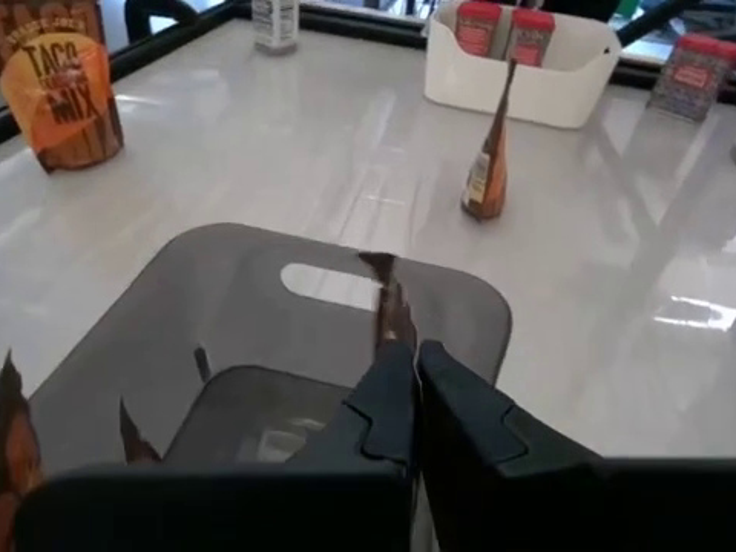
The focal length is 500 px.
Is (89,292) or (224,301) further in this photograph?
(89,292)

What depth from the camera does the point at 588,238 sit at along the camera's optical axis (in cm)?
38.0

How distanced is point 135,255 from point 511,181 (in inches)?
12.03

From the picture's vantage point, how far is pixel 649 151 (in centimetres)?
51.0

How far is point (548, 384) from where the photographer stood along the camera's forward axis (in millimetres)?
268

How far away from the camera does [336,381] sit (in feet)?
0.817

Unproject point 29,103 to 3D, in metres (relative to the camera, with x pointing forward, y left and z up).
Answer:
(0.340, 0.235, 0.120)

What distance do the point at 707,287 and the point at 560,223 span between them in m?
0.109

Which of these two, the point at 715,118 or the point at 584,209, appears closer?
the point at 584,209

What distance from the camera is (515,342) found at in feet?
0.947

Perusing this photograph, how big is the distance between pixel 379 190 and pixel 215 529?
0.376m

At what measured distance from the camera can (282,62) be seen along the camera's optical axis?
0.605m

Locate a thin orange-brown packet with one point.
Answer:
[391, 313]

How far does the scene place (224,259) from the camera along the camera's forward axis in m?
0.214

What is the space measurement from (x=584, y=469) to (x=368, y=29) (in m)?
0.754

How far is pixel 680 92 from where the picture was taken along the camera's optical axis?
579mm

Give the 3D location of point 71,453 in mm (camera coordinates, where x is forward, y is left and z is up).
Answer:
(154, 94, -56)

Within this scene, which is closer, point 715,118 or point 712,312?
point 712,312

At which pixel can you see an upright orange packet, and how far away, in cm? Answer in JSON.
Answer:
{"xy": [63, 85], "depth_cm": 34.8}
